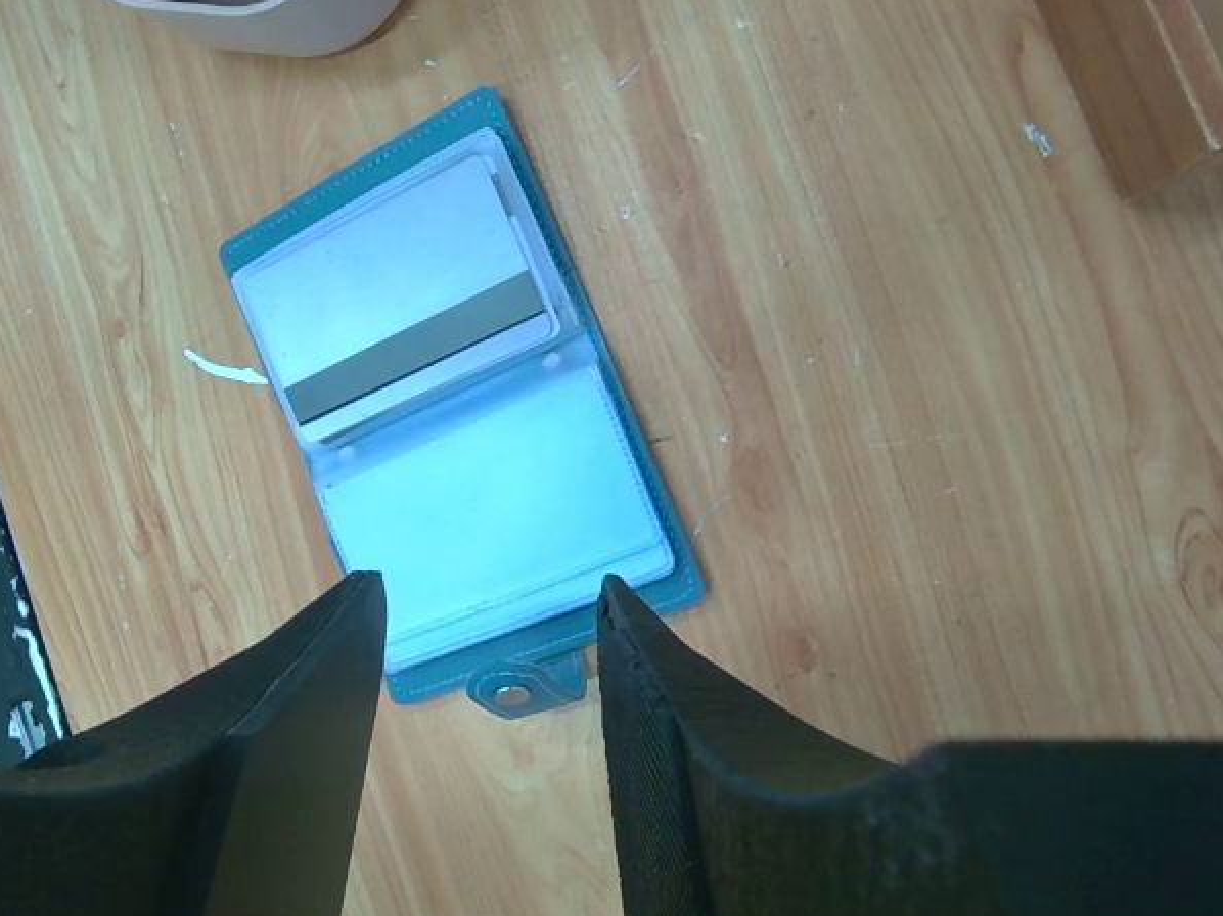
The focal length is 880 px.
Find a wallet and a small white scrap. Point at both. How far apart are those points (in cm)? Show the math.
Wallet: at (420, 319), depth: about 25.4 cm
Small white scrap: at (221, 371), depth: about 29.2 cm
Gap in the image plane: about 7.1 cm
Depth gap = 29.2 - 25.4 = 3.8 cm
Straight-line distance = sqrt(gap in the image plane^2 + depth gap^2) = sqrt(7.1^2 + 3.8^2) = 8.1 cm
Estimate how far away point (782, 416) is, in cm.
23.9
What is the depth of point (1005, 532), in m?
0.225
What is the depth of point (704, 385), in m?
0.245
